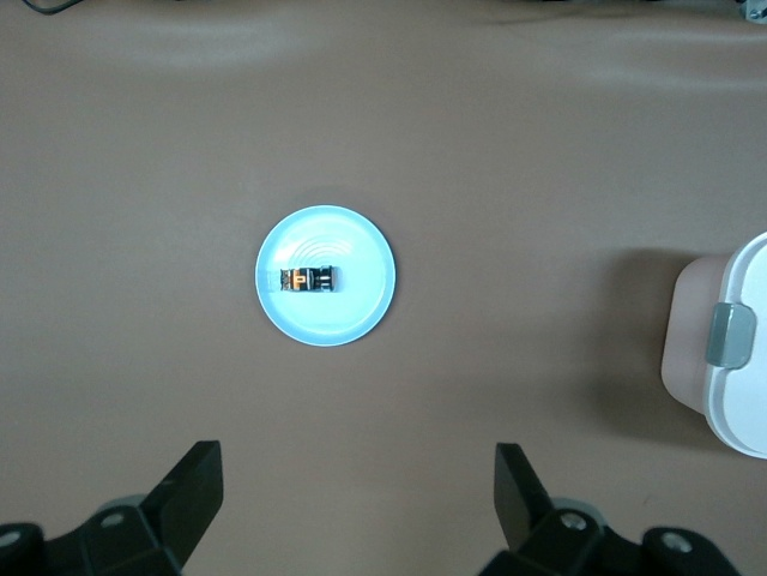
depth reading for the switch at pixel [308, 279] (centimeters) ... 59.6
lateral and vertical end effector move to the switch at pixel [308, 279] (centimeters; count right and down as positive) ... [-9.1, -4.2]
